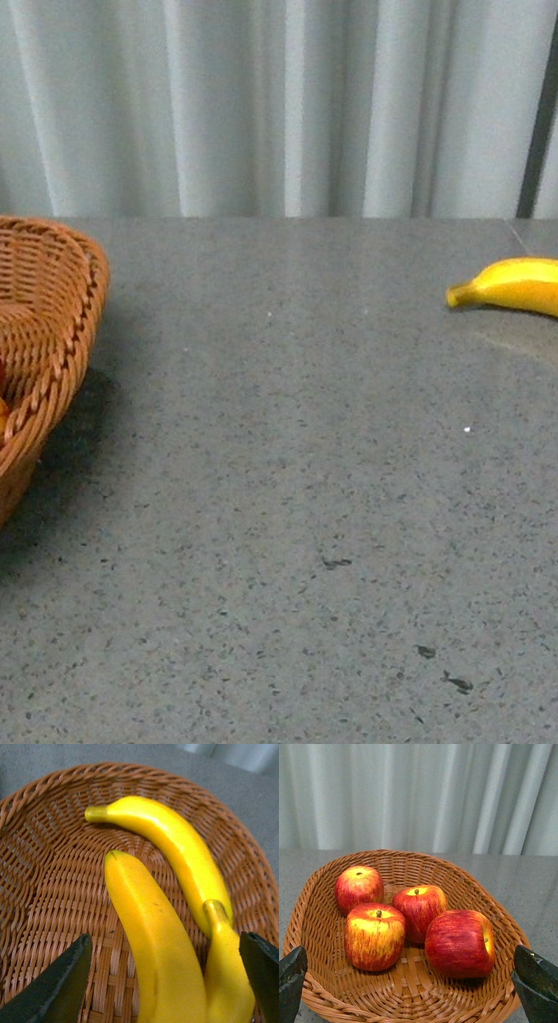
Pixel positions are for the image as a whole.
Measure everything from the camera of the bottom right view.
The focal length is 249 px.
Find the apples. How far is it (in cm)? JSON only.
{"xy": [375, 937], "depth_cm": 24.4}
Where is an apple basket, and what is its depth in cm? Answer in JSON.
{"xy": [402, 856], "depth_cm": 44.7}
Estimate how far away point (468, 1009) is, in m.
0.229
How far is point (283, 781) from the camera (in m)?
0.599
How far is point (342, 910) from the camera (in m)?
0.354
